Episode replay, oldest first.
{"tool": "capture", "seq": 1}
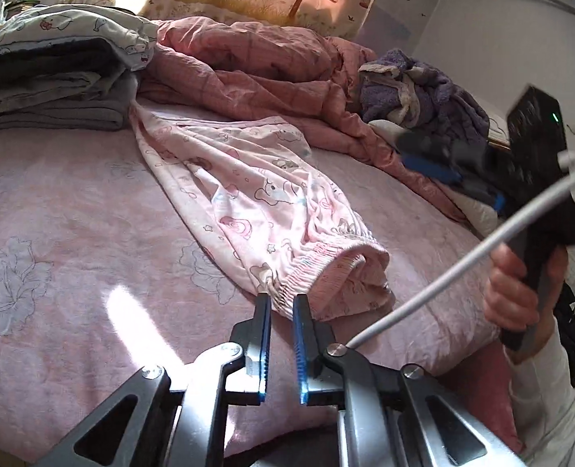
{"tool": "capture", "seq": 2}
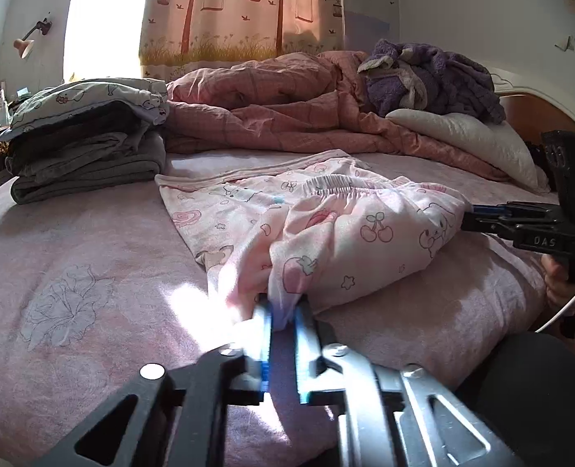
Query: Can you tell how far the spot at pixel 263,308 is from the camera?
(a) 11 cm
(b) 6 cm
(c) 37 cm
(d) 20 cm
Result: (a) 11 cm
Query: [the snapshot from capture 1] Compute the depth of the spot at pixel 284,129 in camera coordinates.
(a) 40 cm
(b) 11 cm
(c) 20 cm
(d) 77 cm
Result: (a) 40 cm
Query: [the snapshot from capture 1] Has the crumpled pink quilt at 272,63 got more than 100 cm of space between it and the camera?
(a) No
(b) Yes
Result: (a) No
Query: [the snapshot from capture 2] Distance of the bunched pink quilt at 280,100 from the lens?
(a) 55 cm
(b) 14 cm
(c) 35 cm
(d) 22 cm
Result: (a) 55 cm
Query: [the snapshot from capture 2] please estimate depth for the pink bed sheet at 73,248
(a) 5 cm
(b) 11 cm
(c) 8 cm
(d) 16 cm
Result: (d) 16 cm
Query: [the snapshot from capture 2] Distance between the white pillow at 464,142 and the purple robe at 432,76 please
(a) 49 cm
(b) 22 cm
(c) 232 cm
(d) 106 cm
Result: (b) 22 cm
